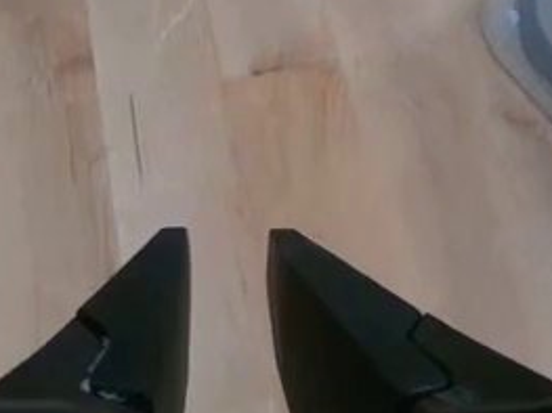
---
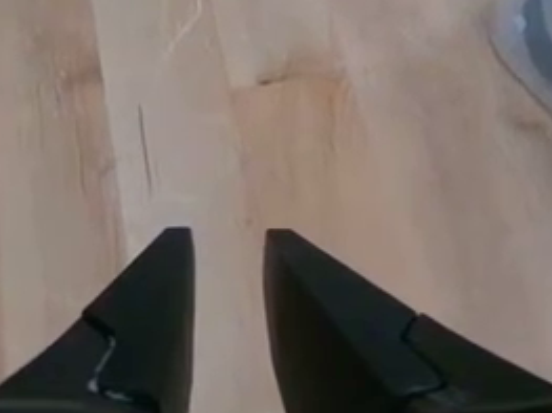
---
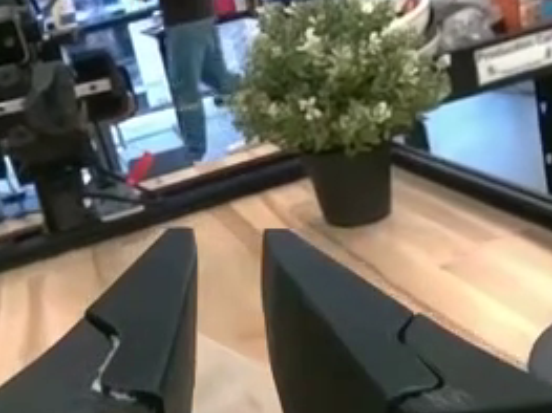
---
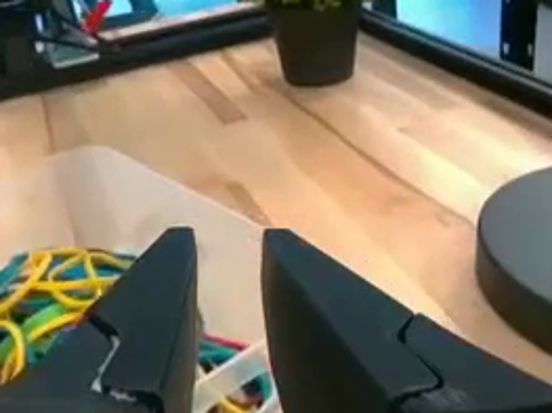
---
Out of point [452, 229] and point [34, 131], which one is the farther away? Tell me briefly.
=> Farther: point [34, 131]
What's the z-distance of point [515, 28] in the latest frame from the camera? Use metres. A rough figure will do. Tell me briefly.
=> I'd say 2.02m.
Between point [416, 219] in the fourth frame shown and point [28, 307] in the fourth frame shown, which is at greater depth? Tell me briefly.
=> Point [416, 219] in the fourth frame shown is the farther one.
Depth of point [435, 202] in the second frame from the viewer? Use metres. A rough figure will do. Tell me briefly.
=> Looks like 0.24m.
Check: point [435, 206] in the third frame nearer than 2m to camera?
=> Yes
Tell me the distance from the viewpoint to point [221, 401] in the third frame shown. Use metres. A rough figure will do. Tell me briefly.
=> Around 0.44m.
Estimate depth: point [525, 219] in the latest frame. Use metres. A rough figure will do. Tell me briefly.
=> The depth is 0.37m.
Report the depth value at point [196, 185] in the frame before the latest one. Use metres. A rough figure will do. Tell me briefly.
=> Somewhere near 0.81m.
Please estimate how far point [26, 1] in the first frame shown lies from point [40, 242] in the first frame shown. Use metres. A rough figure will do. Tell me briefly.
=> Roughly 0.10m in a straight line.
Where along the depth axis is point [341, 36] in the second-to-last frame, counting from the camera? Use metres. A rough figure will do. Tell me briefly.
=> Somewhere near 0.58m.
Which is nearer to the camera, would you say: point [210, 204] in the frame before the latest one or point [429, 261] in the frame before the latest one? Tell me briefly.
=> Point [429, 261] in the frame before the latest one is nearer.
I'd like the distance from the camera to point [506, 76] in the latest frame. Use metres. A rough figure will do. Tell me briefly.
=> Approximately 0.56m.
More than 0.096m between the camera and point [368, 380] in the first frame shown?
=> No
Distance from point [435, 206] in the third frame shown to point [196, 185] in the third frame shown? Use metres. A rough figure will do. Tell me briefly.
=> My estimate is 0.28m.
